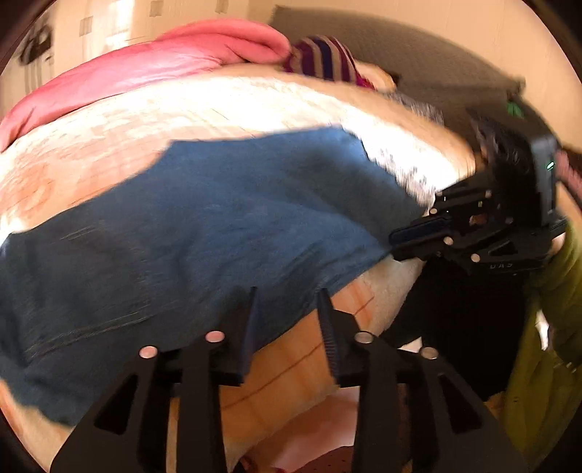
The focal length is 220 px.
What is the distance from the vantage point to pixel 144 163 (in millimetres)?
220

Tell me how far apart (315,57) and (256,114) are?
824 mm

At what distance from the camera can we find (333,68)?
83.6cm

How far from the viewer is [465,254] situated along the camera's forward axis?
0.123 m

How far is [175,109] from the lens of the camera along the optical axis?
0.343 metres

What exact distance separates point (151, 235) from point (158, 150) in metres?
0.168

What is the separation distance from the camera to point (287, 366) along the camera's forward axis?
12.2 centimetres

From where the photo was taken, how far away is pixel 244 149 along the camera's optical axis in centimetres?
24.2

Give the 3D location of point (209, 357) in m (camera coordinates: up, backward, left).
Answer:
(-0.040, -0.065, 0.027)

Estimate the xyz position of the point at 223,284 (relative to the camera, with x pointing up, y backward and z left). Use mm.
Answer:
(-28, -138, 42)

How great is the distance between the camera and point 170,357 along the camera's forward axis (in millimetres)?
67

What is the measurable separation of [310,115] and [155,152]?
0.973ft

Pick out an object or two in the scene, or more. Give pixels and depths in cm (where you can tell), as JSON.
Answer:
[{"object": "pale orange-patterned bed cover", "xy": [218, 108], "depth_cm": 36.1}, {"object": "pink duvet", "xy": [145, 69]}, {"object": "grey headboard cushion", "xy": [400, 47]}, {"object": "striped garment", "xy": [323, 58], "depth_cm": 81.6}]

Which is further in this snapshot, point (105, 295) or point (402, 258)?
point (402, 258)

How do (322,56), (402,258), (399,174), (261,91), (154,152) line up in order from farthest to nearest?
(322,56)
(261,91)
(399,174)
(154,152)
(402,258)

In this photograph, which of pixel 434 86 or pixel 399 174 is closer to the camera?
pixel 399 174

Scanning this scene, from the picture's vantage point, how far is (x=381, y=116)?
533 millimetres

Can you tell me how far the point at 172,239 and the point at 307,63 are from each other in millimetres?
1111
